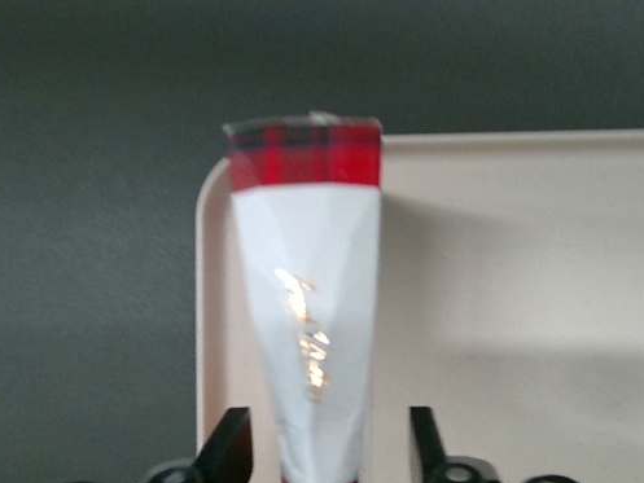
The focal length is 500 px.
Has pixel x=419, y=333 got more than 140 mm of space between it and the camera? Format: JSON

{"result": true}

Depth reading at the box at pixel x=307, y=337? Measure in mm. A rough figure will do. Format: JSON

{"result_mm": 115}

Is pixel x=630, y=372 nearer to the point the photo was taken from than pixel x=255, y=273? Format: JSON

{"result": false}

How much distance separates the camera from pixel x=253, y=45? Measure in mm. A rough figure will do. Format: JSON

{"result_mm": 245}

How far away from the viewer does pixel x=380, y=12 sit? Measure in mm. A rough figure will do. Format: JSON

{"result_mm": 240}

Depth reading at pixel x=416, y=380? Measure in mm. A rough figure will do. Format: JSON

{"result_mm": 220}

